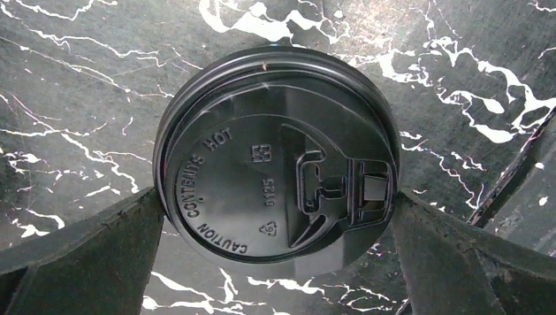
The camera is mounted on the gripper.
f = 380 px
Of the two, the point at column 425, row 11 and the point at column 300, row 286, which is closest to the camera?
The point at column 425, row 11.

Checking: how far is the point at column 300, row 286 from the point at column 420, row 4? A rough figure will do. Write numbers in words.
Twenty-one centimetres.

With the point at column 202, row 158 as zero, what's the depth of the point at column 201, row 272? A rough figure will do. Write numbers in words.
Sixteen centimetres.

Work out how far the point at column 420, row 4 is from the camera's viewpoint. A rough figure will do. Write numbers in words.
Twenty centimetres.

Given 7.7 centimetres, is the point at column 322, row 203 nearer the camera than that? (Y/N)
N.

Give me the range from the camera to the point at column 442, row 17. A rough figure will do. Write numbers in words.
Twenty-one centimetres.

